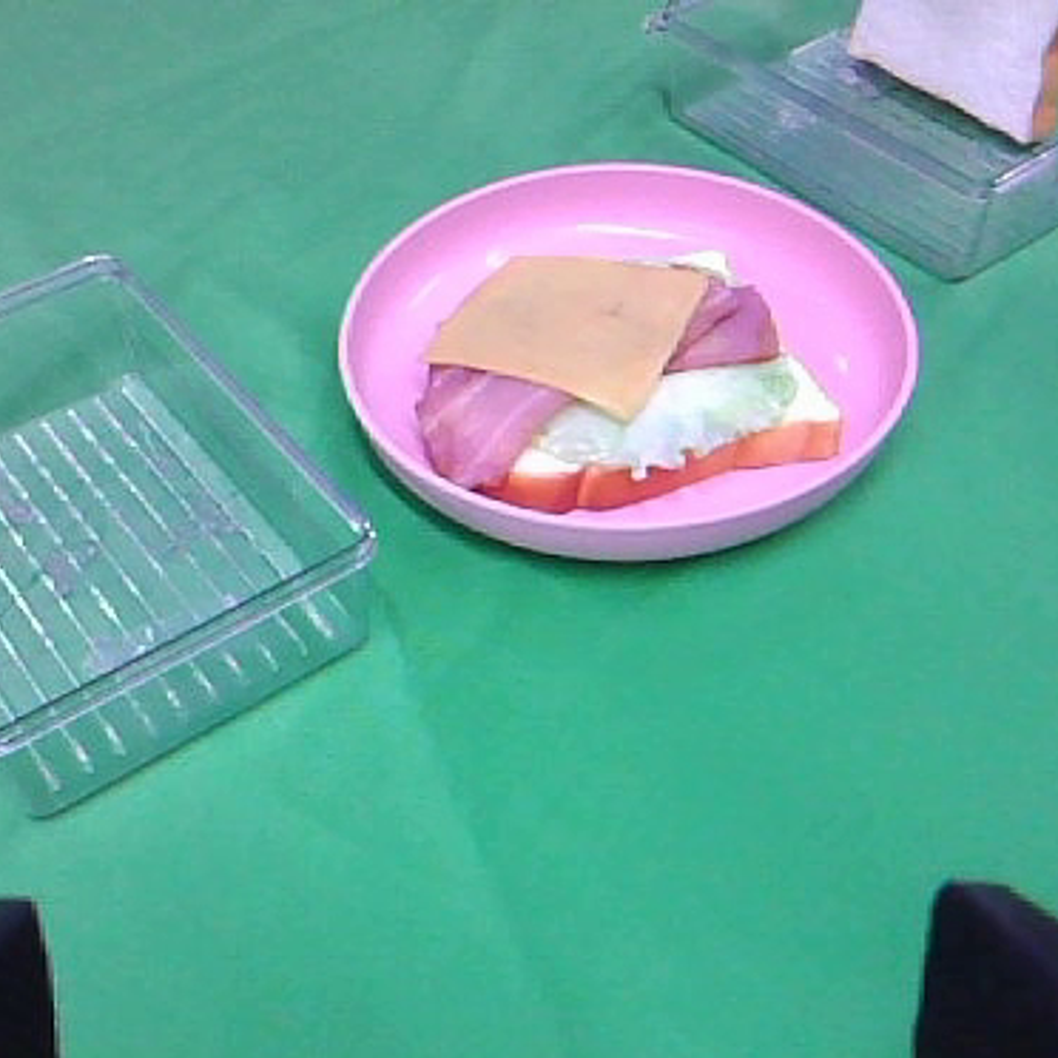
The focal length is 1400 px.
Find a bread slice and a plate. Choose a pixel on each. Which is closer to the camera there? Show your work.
Bread slice: pixel (994, 58), depth ≈ 62.1 cm
Plate: pixel (831, 291), depth ≈ 54.2 cm
Depths: 54.2 < 62.1
Closer: plate
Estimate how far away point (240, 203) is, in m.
0.630
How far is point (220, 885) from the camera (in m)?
0.405
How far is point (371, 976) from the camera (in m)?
0.385
